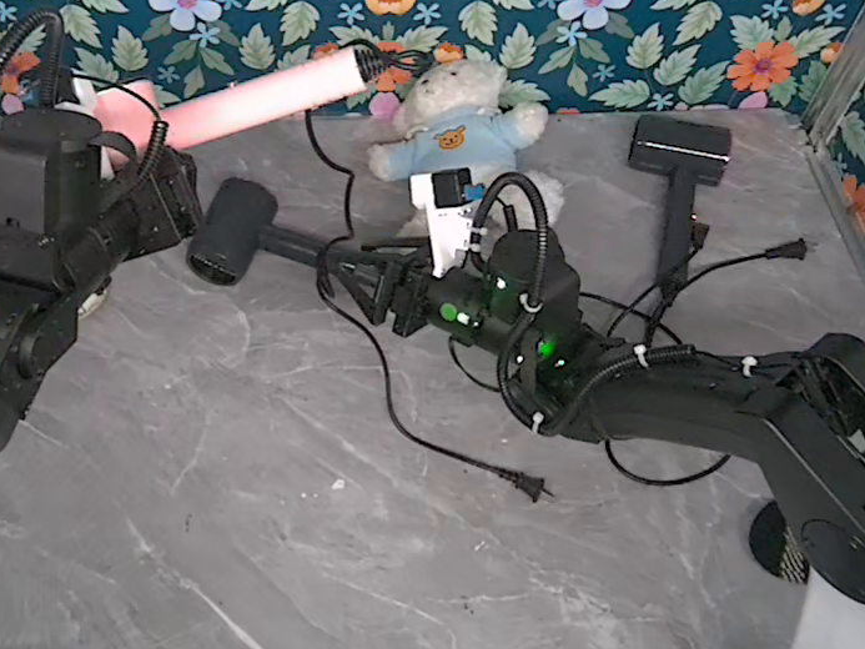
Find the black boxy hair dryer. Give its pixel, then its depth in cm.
(692, 151), 112.2 cm
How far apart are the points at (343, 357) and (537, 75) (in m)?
0.472
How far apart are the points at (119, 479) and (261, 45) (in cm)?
55.6
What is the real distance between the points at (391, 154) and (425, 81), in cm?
10.1
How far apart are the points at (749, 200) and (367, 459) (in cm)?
59.4
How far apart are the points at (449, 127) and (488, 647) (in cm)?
56.7
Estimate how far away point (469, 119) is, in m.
1.113
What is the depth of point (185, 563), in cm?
87.3
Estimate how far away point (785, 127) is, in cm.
123.1
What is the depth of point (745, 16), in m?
1.143
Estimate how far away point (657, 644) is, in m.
0.824
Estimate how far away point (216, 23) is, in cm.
114.5
